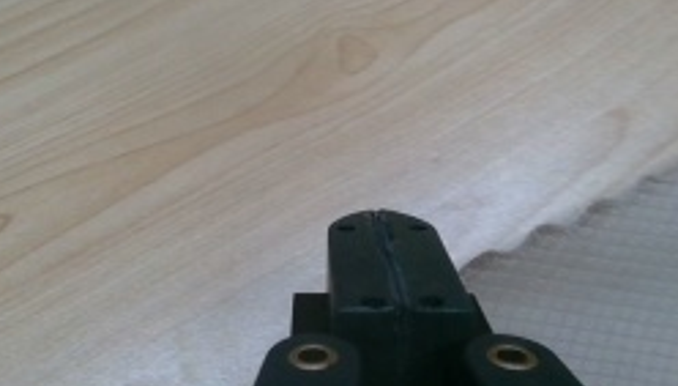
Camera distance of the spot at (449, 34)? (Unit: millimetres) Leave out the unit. 177
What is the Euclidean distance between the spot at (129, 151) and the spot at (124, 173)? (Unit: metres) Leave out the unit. 0.007
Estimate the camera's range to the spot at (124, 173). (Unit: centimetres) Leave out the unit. 15.9
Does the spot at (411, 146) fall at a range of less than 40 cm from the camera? Yes
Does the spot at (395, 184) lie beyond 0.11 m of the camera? Yes
